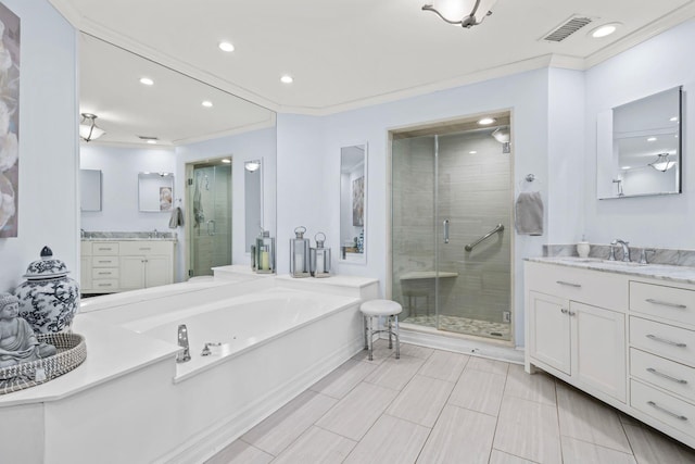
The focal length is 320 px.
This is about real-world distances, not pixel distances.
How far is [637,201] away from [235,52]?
3170 mm

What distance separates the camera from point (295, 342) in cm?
229

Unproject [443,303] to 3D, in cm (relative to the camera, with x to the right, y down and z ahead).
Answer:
(113, 84, 379)

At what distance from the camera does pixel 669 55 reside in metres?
2.13

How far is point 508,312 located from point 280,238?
2.51 metres

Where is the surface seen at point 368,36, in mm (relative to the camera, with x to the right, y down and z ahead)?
(149, -1374, 2271)

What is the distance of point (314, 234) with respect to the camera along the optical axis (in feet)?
12.2

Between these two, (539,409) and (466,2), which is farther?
(539,409)

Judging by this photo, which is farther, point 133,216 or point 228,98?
point 228,98

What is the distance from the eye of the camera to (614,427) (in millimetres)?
1867

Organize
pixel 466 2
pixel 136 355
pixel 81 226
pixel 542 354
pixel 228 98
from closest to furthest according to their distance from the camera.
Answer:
pixel 136 355 < pixel 466 2 < pixel 81 226 < pixel 542 354 < pixel 228 98

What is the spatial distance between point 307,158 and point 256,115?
0.69m

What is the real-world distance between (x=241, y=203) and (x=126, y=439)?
229 cm

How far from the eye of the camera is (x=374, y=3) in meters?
1.93

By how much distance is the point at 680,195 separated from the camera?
2090 millimetres

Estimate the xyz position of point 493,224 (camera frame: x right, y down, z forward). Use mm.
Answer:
(1618, -84, 3580)

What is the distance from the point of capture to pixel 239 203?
3.25 meters

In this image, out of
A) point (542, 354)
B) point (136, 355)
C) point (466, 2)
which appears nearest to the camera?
point (136, 355)

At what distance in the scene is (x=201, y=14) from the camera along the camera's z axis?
2.01 m

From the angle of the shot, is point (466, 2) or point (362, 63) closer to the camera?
point (466, 2)

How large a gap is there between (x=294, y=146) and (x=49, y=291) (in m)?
2.60

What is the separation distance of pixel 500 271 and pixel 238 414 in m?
2.97

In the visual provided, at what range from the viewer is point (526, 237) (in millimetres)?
2713
